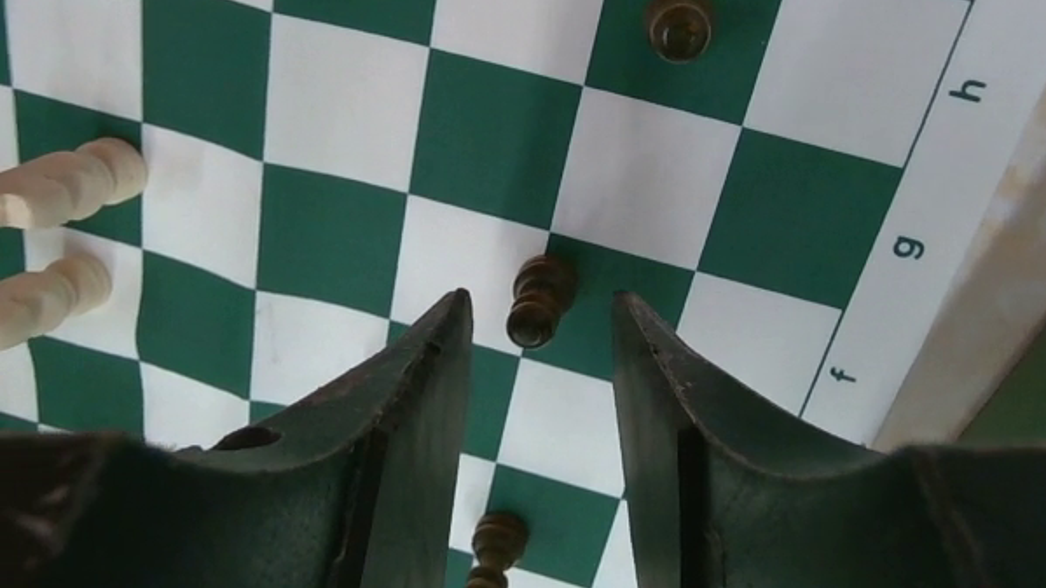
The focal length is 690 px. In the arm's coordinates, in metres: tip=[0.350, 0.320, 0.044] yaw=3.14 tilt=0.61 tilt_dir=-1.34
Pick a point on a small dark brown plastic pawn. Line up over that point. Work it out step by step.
Small dark brown plastic pawn: pixel (545, 285)
Spot straight below the gripper: (546, 294)
Gap right in the image ≈ -0.001 m
Gap up in the image ≈ 0.000 m
Image right, in the arm's axes = (cos(yaw), sin(yaw)) = (cos(3.14), sin(3.14)) = (-1.000, 0.002)
Image up, in the arm's axes = (-sin(yaw), cos(yaw)) = (-0.002, -1.000)
Move = gap right * image right + gap up * image up = -0.001 * (-1.000, 0.002) + 0.000 * (-0.002, -1.000) = (0.001, 0.000) m
New position = tip + move = (0.350, 0.320) + (0.001, 0.000) = (0.351, 0.320) m
Distance to move = sqrt(0.001^2 + 0.000^2) = 0.001 m
Already lined up (within 0.02 m)? 0.001 < 0.02, so yes
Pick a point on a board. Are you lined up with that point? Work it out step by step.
Board: pixel (351, 7)
Spot straight below the gripper: (546, 294)
Gap right in the image ≈ -0.048 m
Gap up in the image ≈ 0.063 m
Image right, in the arm's axes = (cos(yaw), sin(yaw)) = (cos(3.14), sin(3.14)) = (-1.000, 0.002)
Image up, in the arm's axes = (-sin(yaw), cos(yaw)) = (-0.002, -1.000)
Move = gap right * image right + gap up * image up = -0.048 * (-1.000, 0.002) + 0.063 * (-0.002, -1.000) = (0.048, -0.063) m
New position = tip + move = (0.350, 0.320) + (0.048, -0.063) = (0.398, 0.257) m
Distance to move = sqrt(0.048^2 + (-0.063)^2) = 0.079 m
Lined up (within 0.02 m)? 0.079 >= 0.02, so no
